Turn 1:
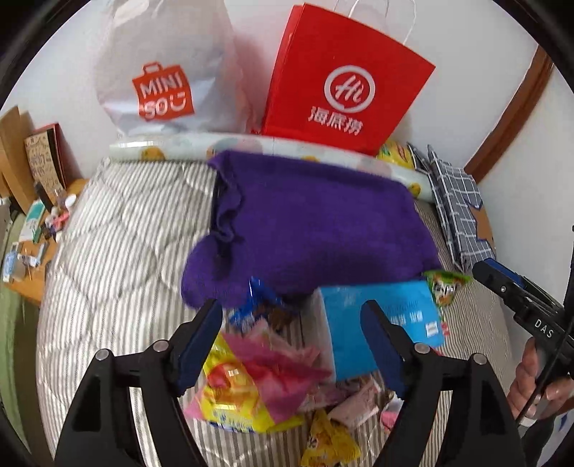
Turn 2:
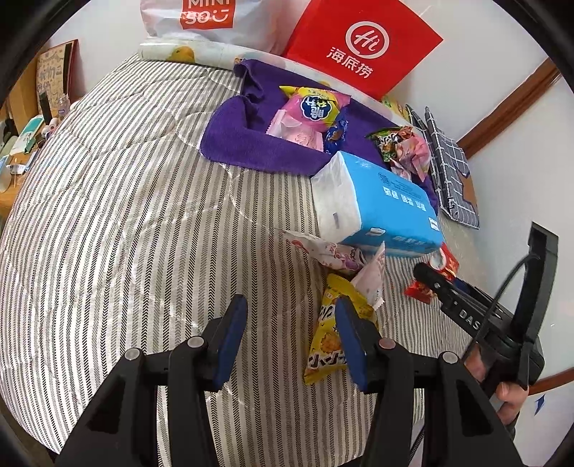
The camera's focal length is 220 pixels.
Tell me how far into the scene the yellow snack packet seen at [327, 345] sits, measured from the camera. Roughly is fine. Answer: Approximately 147 mm.
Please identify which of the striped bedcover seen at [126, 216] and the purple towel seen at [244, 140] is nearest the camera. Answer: The closer one is the striped bedcover.
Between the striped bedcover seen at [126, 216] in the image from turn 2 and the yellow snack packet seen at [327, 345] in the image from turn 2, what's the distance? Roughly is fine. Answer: That's roughly 186 mm.
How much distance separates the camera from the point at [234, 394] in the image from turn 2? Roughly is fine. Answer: Around 126 mm.
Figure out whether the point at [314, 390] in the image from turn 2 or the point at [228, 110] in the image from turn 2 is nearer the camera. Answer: The point at [314, 390] in the image from turn 2, by the look of it.
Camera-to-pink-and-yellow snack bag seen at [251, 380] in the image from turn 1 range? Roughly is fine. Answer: 129 mm.
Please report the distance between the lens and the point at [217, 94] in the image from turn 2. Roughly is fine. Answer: It's roughly 241 mm from the lens.
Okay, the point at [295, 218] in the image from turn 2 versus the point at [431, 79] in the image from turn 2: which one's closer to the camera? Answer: The closer one is the point at [295, 218] in the image from turn 2.
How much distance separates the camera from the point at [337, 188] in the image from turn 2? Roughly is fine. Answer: Its depth is about 196 mm.
